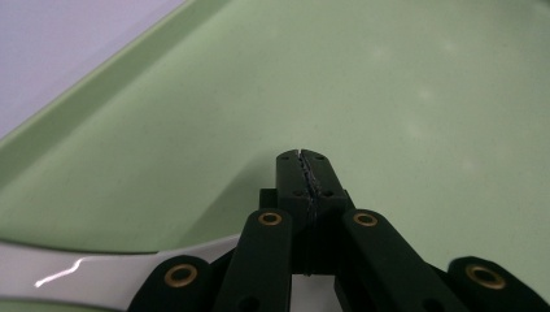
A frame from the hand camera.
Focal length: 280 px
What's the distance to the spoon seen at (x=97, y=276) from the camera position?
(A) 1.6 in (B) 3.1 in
(B)
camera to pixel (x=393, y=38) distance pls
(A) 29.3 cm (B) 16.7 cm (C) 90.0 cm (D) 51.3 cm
(B)
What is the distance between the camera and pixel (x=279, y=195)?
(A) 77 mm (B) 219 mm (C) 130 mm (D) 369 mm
(A)
